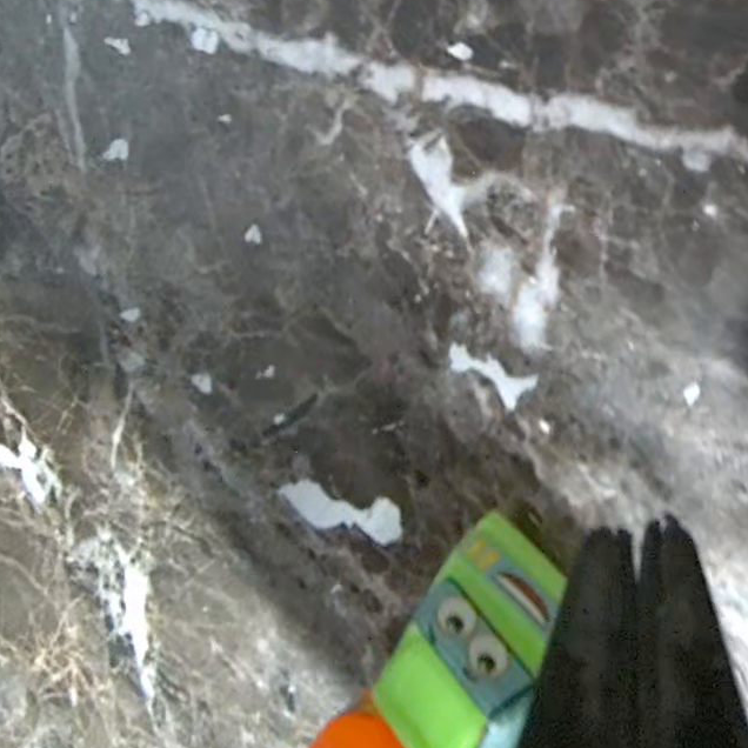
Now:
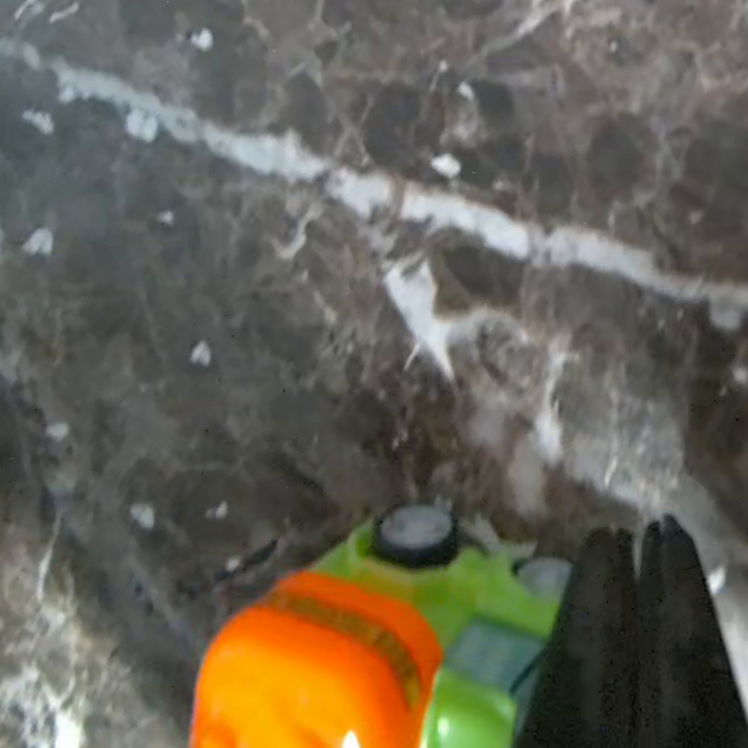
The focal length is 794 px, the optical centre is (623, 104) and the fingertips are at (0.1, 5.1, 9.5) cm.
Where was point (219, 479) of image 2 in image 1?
[268, 344]
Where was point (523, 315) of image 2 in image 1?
[526, 175]
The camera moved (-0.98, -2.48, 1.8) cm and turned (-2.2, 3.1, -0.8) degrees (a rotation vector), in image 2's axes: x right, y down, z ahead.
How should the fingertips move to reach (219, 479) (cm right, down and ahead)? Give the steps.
Match in image 1: (268, 344)
Lens distortion: small
Corrected for the turn = (268, 344) rotated by (2.2, -3.1, 0.8) degrees = (216, 312)
Shift in y = 312 - 479 = -167 px
Pixels from centre = 312 - 104 = 208 px
Depth = (focal length * move down - pixels from centre * move ahead) / shift = (794 * (-2.48) - 208 * 1.8) / (-167) = (-1969.12 - 374.4) / (-167) = -2343.52 / (-167) = 14.0 cm
Right of the camera ≈ -7.1 cm
Down from the camera ≈ 6.2 cm
From the fingertips = (right, down, depth) - fingertips = (-7.1, 6.2, 14.0) - (0.1, 5.1, 9.5) = (-7.2, 1.1, 4.5) cm
Would closing now pinch that exact spot? no
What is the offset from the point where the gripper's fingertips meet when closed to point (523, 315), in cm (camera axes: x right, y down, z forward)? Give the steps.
Match in image 1: (526, 175)
Lens distortion: small
Corrected for the turn = (526, 175) rotated by (2.2, -3.1, 0.8) degrees = (482, 143)
Shift in y = 143 - 315 = -172 px
Pixels from centre = 143 - 104 = 39 px
Depth = (focal length * move down - pixels from centre * move ahead) / shift = (794 * (-2.48) - 39 * 1.8) / (-172) = (-1969.12 - 70.2) / (-172) = -2039.32 / (-172) = 11.9 cm
Right of the camera ≈ -1.5 cm
Down from the camera ≈ 3.0 cm
From the fingertips = (right, down, depth) - fingertips = (-1.5, 3.0, 11.9) - (0.1, 5.1, 9.5) = (-1.6, -2.1, 2.4) cm
Would closing now pinch that exact spot? no
